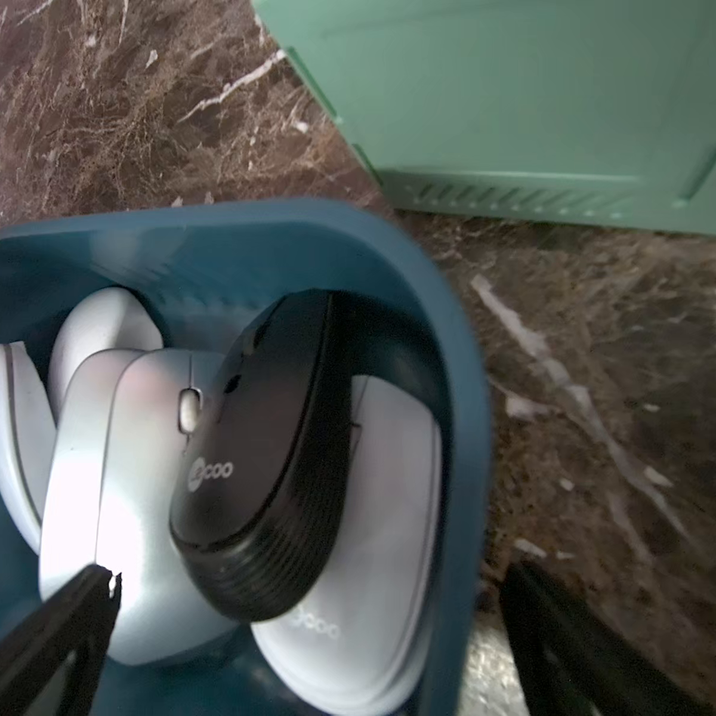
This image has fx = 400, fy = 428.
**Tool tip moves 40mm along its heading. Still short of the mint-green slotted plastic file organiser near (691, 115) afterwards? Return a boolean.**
False

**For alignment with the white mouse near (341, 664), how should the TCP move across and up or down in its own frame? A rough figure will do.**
Right by 8mm, down by 14mm

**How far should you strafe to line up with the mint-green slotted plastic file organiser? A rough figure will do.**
Right by 69mm

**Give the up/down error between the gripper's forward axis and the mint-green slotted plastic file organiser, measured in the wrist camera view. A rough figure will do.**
Up by 92mm

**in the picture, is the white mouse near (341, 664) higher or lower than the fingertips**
Lower

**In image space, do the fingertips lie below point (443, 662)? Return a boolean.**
False

